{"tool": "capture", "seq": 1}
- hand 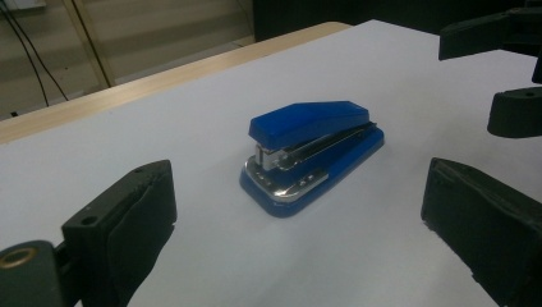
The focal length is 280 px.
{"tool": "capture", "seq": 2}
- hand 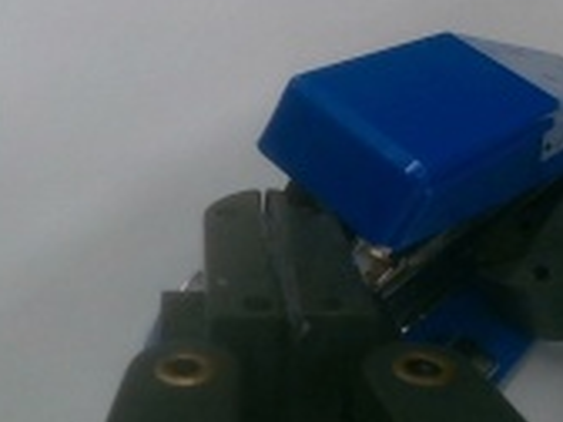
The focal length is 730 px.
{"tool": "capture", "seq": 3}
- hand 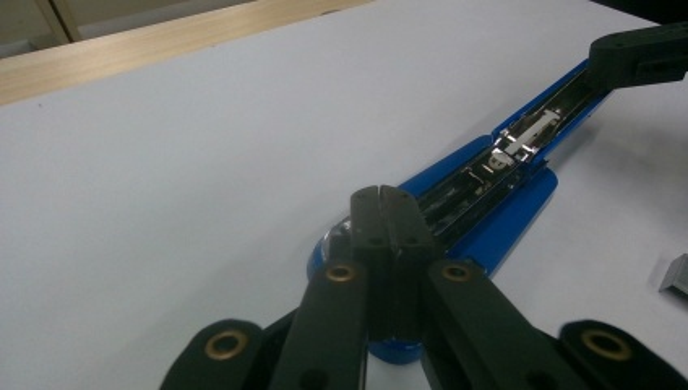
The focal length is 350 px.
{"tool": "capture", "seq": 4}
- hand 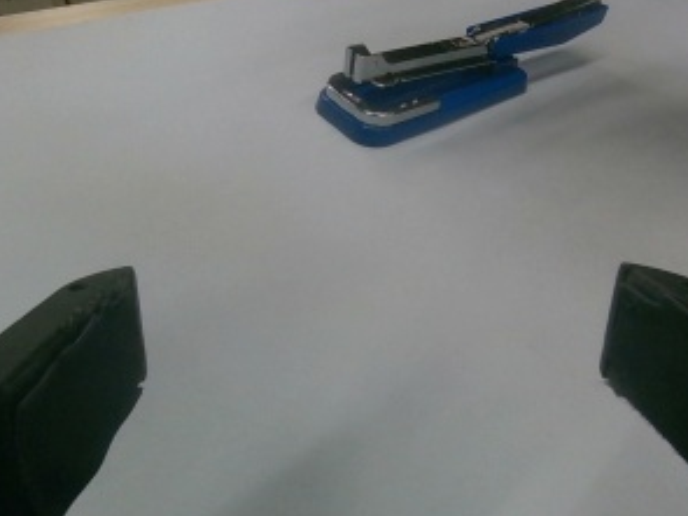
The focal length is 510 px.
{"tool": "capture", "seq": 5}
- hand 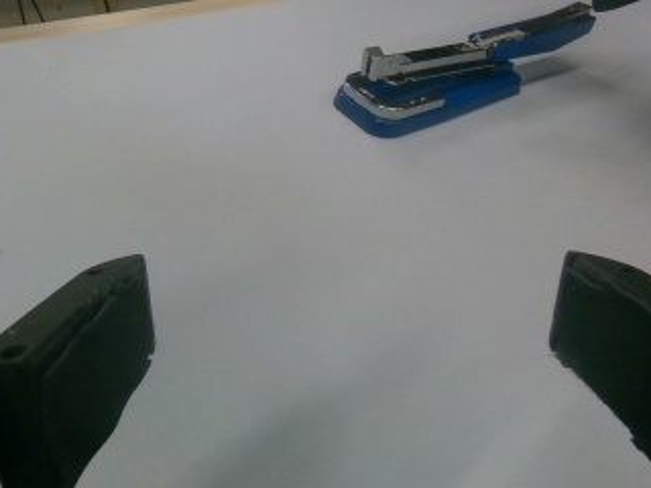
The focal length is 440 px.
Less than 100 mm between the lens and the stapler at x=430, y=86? No.
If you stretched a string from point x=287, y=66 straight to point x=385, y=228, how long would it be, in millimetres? 176 mm.
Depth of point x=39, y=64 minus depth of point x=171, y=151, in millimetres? 58 mm.
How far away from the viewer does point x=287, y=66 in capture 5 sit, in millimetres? 322 mm.
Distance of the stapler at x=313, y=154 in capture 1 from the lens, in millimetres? 207 mm.
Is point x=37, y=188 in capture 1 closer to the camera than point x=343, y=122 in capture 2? No.
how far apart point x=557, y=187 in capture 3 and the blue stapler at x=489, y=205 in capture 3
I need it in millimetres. 74 mm.
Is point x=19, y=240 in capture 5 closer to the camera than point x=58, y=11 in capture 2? Yes.
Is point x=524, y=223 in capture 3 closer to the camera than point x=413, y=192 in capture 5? Yes.
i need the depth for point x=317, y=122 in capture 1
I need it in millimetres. 191 mm.
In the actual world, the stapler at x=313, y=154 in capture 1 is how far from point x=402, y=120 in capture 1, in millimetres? 132 mm.
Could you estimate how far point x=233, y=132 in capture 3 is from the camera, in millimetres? 195 mm.
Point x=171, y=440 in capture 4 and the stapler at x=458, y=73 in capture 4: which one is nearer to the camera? Point x=171, y=440 in capture 4.
